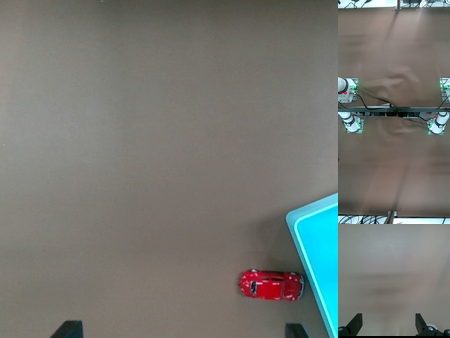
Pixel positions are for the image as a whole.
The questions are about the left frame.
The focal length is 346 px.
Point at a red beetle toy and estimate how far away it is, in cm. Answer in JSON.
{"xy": [270, 285], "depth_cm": 57.4}
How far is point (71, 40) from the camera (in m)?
0.543
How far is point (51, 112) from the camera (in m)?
0.558
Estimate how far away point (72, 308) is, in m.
0.606
